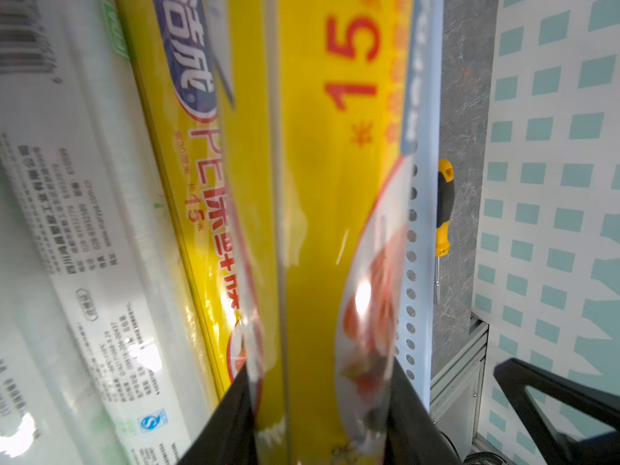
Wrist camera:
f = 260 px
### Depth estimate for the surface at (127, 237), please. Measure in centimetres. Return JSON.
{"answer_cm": 11.0}

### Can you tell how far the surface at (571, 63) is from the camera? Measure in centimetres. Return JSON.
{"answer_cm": 33.3}

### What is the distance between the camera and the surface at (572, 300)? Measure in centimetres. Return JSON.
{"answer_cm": 38.9}

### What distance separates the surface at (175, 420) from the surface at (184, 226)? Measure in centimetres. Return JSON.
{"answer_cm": 9.5}

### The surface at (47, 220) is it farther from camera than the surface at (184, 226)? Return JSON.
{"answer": false}

